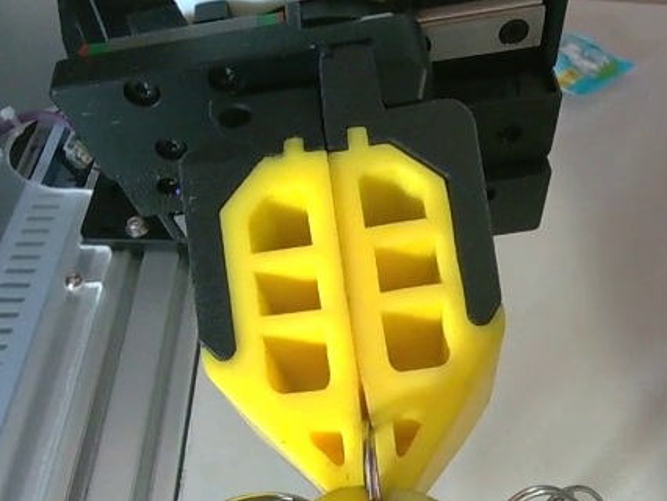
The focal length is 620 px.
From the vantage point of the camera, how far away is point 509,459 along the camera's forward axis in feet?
1.000

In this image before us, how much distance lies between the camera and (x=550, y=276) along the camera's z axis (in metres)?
0.389

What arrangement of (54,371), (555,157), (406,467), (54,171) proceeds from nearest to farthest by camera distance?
(406,467), (54,371), (54,171), (555,157)

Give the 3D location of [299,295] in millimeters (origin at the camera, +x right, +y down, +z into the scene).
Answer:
(-6, 8, 107)

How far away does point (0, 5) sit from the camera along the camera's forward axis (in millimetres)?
582

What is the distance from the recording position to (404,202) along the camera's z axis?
0.360 feet

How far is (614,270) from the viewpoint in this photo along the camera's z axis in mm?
394

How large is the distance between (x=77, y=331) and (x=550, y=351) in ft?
0.890

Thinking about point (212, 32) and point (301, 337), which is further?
point (212, 32)

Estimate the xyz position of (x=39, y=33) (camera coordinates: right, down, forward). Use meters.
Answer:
(-0.250, -0.184, 0.555)

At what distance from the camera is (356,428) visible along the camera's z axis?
0.312 feet

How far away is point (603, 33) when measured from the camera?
23.73 inches

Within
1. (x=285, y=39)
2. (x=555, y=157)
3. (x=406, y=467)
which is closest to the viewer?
(x=406, y=467)

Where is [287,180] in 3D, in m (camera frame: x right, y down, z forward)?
(-0.008, -0.012, 0.107)

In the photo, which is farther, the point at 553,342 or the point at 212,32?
the point at 553,342

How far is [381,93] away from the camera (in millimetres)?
112

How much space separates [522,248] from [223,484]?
0.789ft

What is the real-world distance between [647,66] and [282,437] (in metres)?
0.590

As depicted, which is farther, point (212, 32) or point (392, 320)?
point (212, 32)

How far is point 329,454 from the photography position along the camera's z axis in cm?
9.7

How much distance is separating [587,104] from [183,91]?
477mm

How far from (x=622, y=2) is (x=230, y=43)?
65.7 centimetres

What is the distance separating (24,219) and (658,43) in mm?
578
